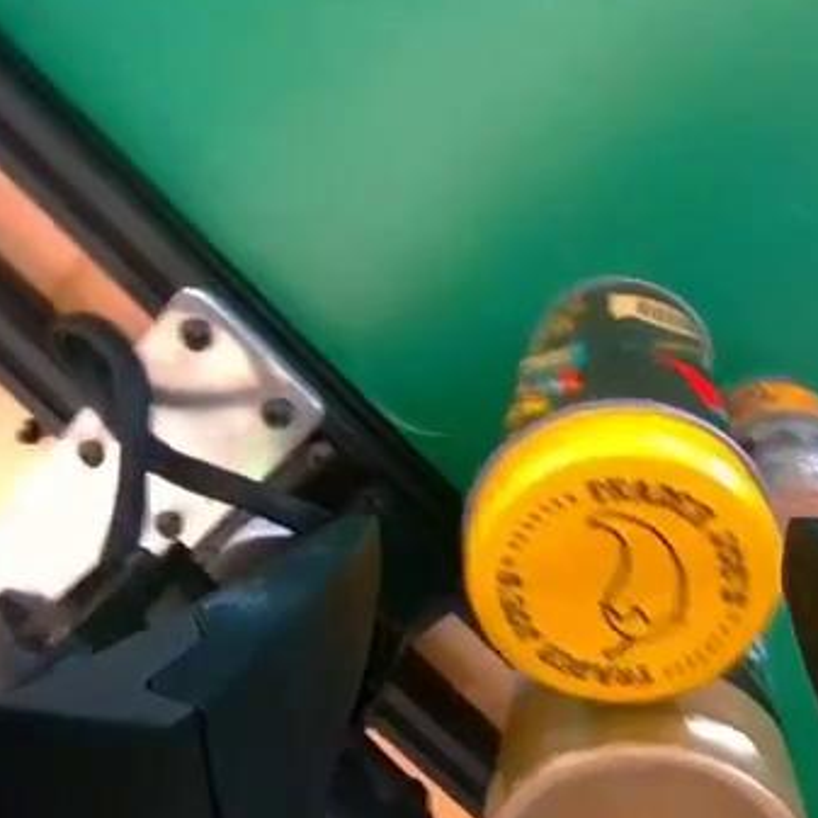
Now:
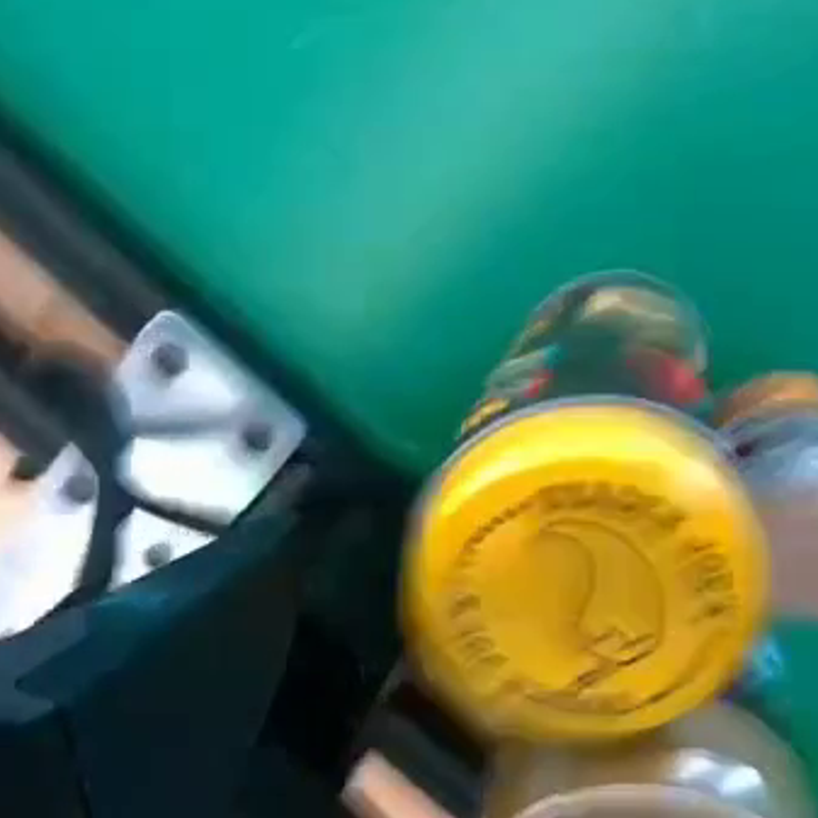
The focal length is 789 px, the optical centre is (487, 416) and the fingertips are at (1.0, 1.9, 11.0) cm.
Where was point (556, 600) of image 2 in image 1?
[592, 583]
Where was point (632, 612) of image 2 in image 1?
[655, 597]
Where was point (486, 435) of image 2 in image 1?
[533, 431]
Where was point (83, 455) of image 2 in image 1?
[101, 422]
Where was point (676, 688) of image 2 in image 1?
[688, 663]
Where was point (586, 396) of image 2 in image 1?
[619, 401]
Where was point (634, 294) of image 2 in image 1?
[648, 304]
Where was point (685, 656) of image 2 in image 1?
[698, 637]
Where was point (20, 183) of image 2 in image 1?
[51, 149]
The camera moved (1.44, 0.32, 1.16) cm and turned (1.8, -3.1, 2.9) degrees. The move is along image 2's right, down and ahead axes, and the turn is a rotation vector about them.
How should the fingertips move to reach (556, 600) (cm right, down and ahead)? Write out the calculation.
In image 1: (592, 583)
Lens distortion: small
With the camera's turn undone = (592, 583) rotated by (-1.8, 3.1, -2.9) degrees = (646, 604)
Disparity in x = 646 − 556 = 90 px
Pixels from centre = 646 − 487 = 159 px
Depth = (focal length × move right − pixels from centre × move ahead) ÷ disparity = (789 × 1.44 − 159 × 1.16) ÷ 90 = (1136.16 − 184.44) ÷ 90 = 951.72 ÷ 90 = 10.6 cm
Right of the camera = (x − centre x) × depth ÷ focal length = (556 − 487) × 10.6 ÷ 789 = 0.9 cm
Down from the camera = (y − centre y) × depth ÷ focal length = (600 − 416) × 10.6 ÷ 789 = 2.5 cm
Offset = (right, down, depth) − fingertips = (0.9, 2.5, 10.6) − (1.0, 1.9, 11.0) = (-0.1, 0.6, -0.4) cm
Would the fingertips close on that exact spot? yes
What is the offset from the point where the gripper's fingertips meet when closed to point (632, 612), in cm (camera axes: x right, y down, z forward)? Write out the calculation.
In image 1: (655, 597)
Lens distortion: small
With the camera's turn undone = (655, 597) rotated by (-1.8, 3.1, -2.9) degrees = (711, 616)
Disparity in x = 711 − 632 = 79 px
Pixels from centre = 711 − 487 = 224 px
Depth = (focal length × move right − pixels from centre × move ahead) ÷ disparity = (789 × 1.44 − 224 × 1.16) ÷ 79 = (1136.16 − 259.84) ÷ 79 = 876.32 ÷ 79 = 11.1 cm
Right of the camera = (x − centre x) × depth ÷ focal length = (632 − 487) × 11.1 ÷ 789 = 2.0 cm
Down from the camera = (y − centre y) × depth ÷ focal length = (612 − 416) × 11.1 ÷ 789 = 2.8 cm
Offset = (right, down, depth) − fingertips = (2.0, 2.8, 11.1) − (1.0, 1.9, 11.0) = (1.0, 0.9, 0.1) cm
Would the fingertips close on that exact spot? yes
